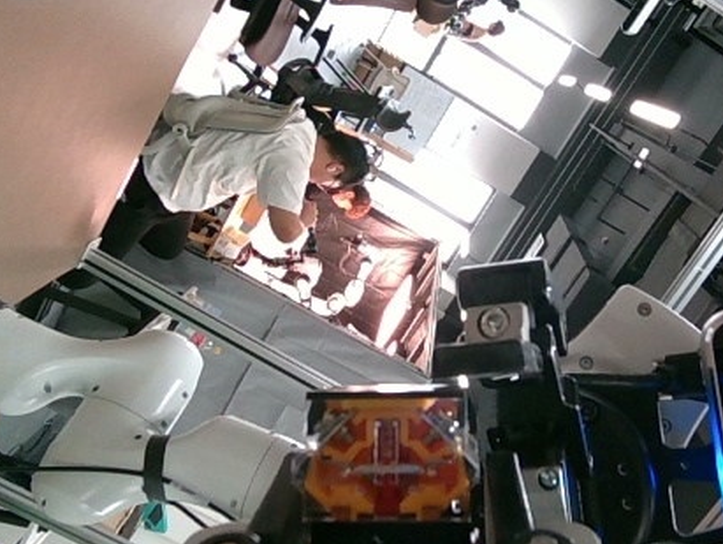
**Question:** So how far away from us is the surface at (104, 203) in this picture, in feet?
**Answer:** 4.9 feet

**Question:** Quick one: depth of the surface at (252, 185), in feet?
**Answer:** 7.8 feet

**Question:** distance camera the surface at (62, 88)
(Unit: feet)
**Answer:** 3.5 feet

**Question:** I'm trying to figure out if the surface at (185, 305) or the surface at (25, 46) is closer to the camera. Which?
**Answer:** the surface at (25, 46)

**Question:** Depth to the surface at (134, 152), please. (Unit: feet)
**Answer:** 4.9 feet

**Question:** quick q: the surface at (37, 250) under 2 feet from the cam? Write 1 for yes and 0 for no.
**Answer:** 0

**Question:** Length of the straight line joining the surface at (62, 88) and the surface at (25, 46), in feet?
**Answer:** 0.5 feet

